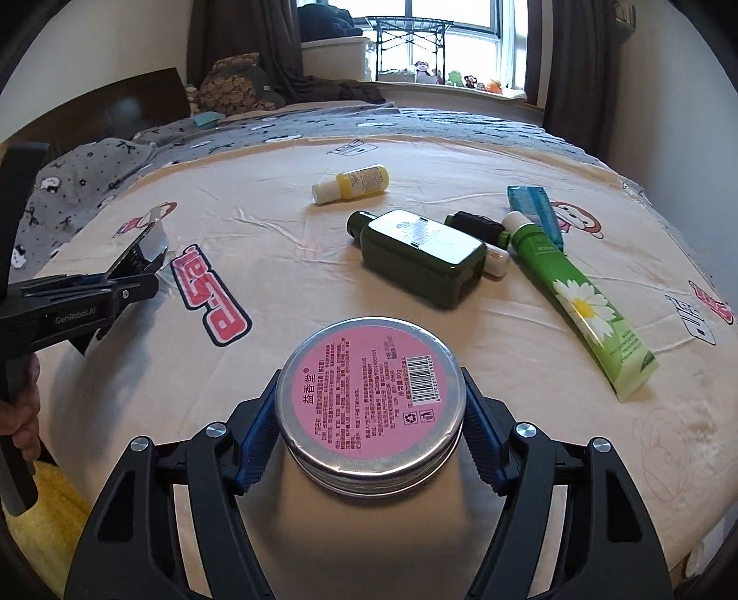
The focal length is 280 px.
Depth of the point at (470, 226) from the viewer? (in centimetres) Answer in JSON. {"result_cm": 20.6}
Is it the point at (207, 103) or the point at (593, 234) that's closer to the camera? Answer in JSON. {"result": "point at (593, 234)"}
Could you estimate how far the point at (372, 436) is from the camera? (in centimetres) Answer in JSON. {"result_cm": 7.8}
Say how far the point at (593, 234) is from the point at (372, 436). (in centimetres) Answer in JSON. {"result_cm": 32.6}
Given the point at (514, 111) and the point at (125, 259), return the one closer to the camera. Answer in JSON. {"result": "point at (125, 259)"}
